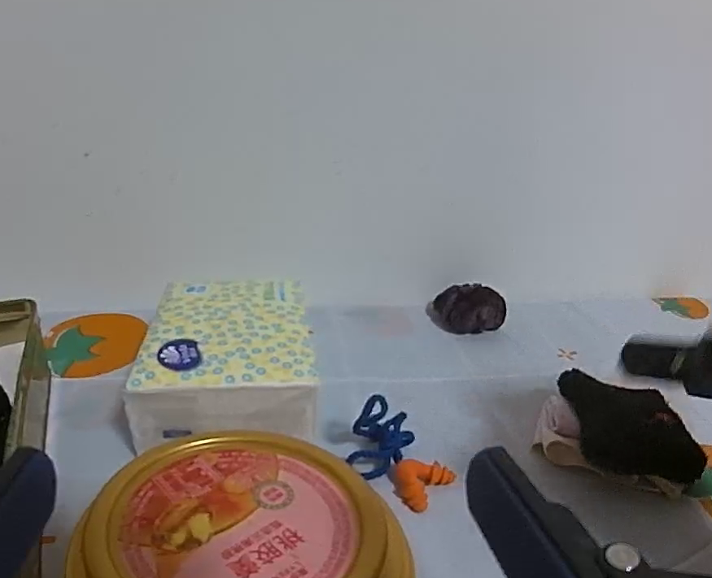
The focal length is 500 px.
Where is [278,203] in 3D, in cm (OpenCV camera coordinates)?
(-6.0, -6.7, 38.5)

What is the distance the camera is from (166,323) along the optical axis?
259 millimetres

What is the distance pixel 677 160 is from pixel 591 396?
37.8 cm

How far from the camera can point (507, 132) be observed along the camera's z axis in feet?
1.331

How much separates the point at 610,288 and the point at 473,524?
38.9 centimetres

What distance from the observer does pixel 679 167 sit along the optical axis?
46.8 centimetres

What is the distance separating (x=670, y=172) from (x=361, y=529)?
52.1cm

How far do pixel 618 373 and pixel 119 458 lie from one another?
36.5cm

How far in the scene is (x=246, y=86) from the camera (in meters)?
0.341

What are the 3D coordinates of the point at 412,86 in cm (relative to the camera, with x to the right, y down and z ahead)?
(4.9, -15.9, 37.1)

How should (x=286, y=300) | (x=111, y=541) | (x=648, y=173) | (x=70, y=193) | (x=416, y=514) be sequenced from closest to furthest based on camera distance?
1. (x=111, y=541)
2. (x=416, y=514)
3. (x=286, y=300)
4. (x=70, y=193)
5. (x=648, y=173)

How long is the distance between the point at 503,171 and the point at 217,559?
0.385 m

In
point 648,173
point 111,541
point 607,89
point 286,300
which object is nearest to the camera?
point 111,541

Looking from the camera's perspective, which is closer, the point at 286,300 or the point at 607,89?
the point at 286,300

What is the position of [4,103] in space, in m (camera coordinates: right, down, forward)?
(-0.260, -0.148, 0.292)

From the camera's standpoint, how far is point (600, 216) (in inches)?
18.35

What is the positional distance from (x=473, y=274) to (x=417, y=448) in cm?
22.7

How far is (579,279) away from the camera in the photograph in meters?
0.491

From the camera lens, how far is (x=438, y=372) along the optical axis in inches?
13.63

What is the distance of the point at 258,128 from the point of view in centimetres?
35.7

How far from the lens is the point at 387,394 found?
31.5 cm

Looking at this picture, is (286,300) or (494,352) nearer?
(286,300)

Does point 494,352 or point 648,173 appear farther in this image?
point 648,173
